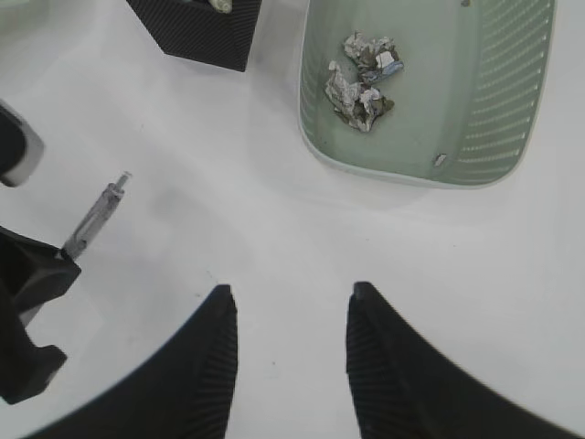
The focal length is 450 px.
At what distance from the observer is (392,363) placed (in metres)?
0.080

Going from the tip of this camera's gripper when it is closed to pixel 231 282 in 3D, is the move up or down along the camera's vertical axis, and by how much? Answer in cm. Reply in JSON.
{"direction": "down", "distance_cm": 4.1}

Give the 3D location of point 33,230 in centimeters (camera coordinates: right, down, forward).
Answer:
(-21.6, 2.3, 37.5)

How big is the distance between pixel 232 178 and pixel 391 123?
141mm

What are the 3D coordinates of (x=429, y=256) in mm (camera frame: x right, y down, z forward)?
(111, 45, 371)

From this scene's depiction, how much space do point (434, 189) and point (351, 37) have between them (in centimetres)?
14.4

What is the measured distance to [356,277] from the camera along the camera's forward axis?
37.1cm

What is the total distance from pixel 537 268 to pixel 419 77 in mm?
185

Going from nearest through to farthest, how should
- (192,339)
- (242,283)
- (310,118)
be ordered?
1. (192,339)
2. (310,118)
3. (242,283)

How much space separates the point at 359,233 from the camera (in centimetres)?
37.3

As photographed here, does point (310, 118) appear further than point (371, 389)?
Yes

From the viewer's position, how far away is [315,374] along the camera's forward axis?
1.196 ft

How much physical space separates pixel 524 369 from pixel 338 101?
0.261m

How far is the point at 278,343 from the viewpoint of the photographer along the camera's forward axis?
0.367 m

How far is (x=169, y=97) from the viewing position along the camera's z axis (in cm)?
38.4

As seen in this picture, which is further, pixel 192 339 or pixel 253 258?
pixel 253 258

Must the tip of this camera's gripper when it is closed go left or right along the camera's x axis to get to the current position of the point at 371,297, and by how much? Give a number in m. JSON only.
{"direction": "right", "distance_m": 0.019}

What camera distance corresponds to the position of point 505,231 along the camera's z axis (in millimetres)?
372

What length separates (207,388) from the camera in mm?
84

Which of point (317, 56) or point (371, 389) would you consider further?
point (317, 56)

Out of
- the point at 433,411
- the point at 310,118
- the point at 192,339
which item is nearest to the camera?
the point at 433,411

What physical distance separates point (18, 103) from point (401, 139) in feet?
1.068

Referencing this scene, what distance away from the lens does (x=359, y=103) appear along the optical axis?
1.177 ft

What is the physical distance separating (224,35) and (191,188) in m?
0.129

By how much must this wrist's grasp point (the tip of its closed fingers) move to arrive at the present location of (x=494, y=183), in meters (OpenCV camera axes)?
(0.126, -0.037, 0.159)

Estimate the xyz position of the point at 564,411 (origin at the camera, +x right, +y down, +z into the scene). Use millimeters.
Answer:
(216, 167, 361)

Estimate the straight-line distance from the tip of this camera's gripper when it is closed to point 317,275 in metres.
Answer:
0.253
